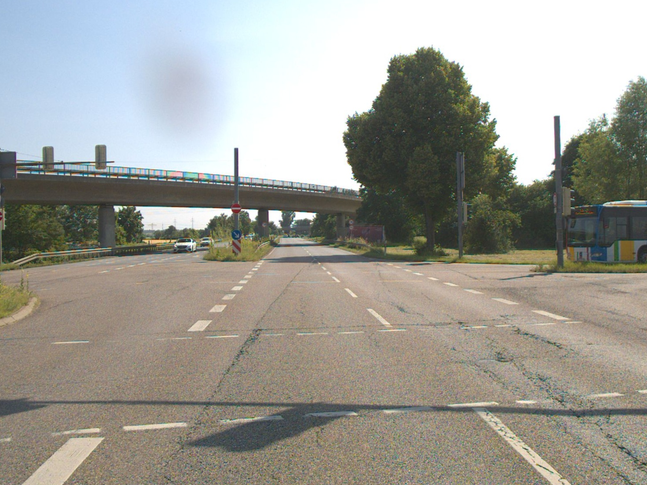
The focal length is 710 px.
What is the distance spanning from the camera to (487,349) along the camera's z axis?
9.78m

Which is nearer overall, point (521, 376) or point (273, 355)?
point (521, 376)

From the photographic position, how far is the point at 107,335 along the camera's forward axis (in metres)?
10.8

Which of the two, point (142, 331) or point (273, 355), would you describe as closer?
point (273, 355)

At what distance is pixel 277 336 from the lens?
35.4 feet

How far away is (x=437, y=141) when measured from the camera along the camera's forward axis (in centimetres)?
5143

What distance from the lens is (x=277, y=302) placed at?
1644 centimetres

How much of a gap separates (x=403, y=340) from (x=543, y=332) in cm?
250

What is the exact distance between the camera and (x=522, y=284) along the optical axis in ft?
73.5

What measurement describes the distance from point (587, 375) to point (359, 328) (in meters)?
4.55

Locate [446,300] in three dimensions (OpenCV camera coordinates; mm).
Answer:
(2906, 1316, 16920)

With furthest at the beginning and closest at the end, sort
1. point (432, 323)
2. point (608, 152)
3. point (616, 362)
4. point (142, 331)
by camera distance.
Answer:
1. point (608, 152)
2. point (432, 323)
3. point (142, 331)
4. point (616, 362)

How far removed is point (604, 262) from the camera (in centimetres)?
3212

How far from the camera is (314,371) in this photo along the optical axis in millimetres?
7981

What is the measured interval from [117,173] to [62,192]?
17.7ft

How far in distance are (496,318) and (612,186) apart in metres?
36.4

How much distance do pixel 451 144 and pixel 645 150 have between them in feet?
40.9

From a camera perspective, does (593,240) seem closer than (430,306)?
No

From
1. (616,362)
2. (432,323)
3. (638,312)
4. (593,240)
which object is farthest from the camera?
(593,240)

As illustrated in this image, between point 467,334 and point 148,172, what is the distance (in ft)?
203

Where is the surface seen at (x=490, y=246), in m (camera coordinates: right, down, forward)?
(15.03, 0.36, 64.03)

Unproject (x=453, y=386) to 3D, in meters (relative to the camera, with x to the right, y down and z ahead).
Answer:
(1.34, 1.40, 7.33)

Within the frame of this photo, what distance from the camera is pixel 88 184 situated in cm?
6464
